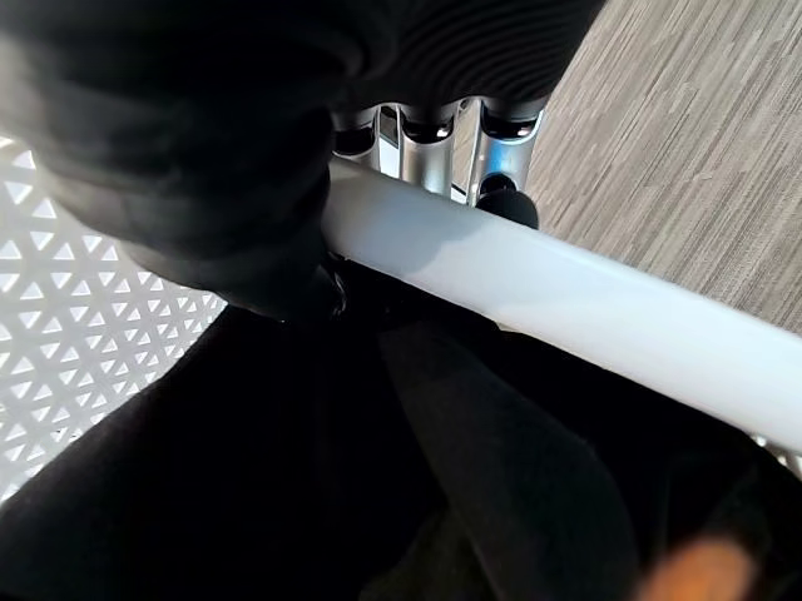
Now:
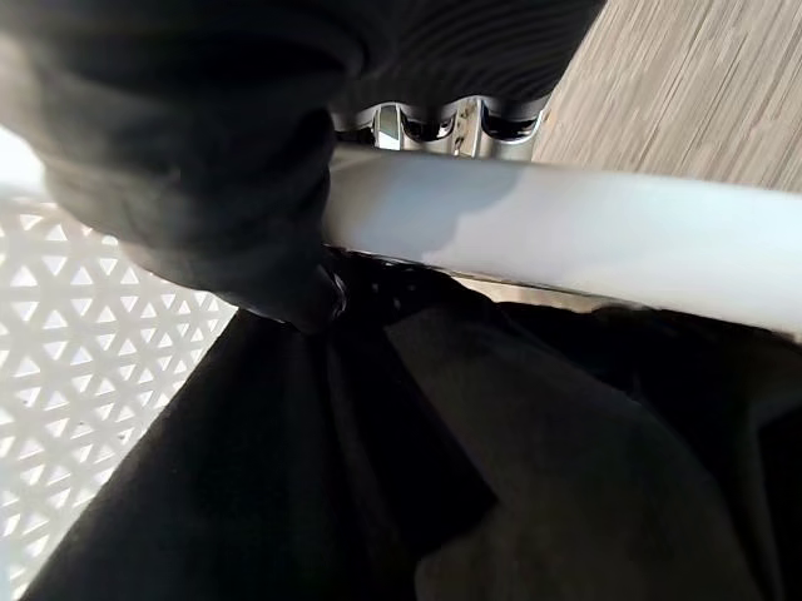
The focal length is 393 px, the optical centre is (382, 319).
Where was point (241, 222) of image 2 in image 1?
on the gripper
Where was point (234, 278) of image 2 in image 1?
on the gripper
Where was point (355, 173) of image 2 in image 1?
moved
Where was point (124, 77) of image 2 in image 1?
on the gripper
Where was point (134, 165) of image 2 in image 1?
on the gripper
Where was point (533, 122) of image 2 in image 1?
on the gripper
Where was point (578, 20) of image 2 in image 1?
on the gripper
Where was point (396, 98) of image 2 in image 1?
on the gripper
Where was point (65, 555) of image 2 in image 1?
on the gripper
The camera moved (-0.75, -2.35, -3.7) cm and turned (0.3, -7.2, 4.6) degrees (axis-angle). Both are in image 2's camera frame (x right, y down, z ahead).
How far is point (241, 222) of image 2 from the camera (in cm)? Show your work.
Match in image 1: it moves with the camera, so can't triangulate
Depth by eye ≈ 6.2 cm
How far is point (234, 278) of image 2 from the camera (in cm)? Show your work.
Match in image 1: it moves with the camera, so can't triangulate
Depth by eye ≈ 7.2 cm
